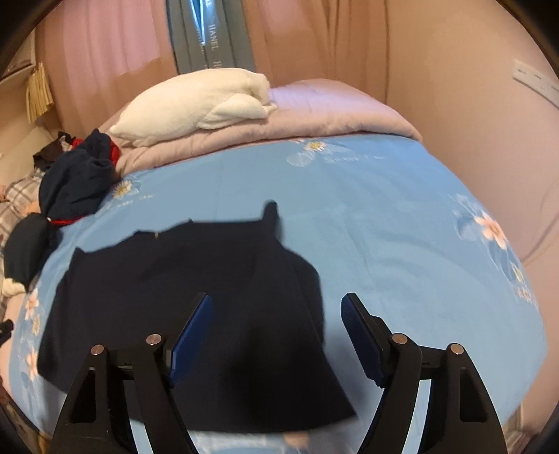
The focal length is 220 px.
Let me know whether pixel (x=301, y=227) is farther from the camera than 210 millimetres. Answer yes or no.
yes
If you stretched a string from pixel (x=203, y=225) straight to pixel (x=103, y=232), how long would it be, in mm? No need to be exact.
approx. 328 millimetres
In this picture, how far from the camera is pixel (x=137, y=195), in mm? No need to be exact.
approx. 490 millimetres
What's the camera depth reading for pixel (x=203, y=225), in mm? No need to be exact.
approx. 342 millimetres
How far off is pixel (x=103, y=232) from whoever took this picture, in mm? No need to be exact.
approx. 413 millimetres
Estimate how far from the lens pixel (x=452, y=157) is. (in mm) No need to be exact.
approx. 717 millimetres
